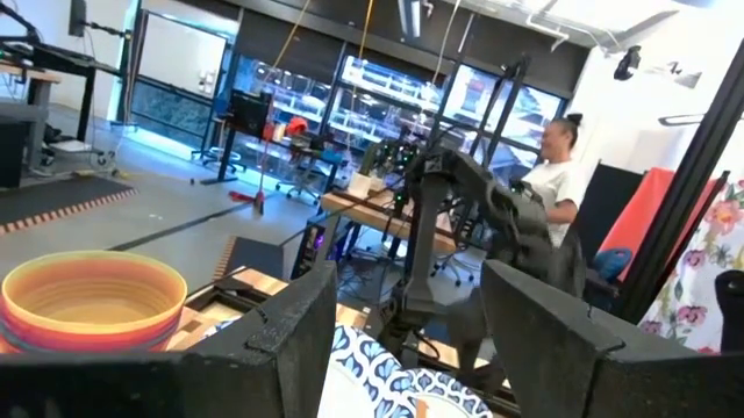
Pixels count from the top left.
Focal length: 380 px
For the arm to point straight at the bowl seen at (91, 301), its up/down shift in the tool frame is 130 mm down.
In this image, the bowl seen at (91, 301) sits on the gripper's left.
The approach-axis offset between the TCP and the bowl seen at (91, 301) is 184 mm.
